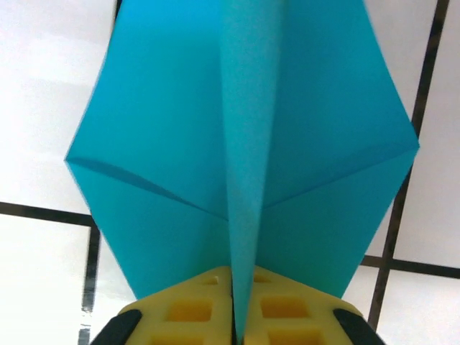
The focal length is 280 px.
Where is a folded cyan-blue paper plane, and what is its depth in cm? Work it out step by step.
Pixel: (166, 144)
Edges: (93, 94), (390, 200)
Size in the image = sqrt((390 - 93)^2 + (200 - 94)^2) = 315 px
Physical size: about 10.1 cm
Depth = focal length * physical size / size in the image = 280 * 10.1 / 315 = 9.0 cm
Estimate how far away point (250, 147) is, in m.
0.088
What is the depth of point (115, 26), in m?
0.087
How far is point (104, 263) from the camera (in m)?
0.096
